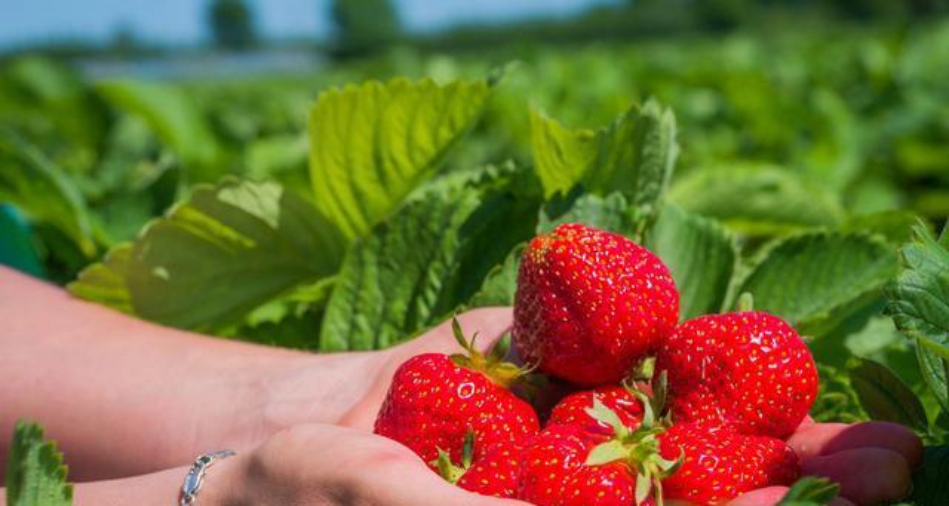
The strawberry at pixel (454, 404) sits 455 mm from the camera.
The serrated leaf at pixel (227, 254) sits 574 mm from the camera.
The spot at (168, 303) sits 587 mm from the camera.
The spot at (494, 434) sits 452 mm from the camera.
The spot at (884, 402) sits 456 mm from the camera.
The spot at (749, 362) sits 444 mm from the camera.
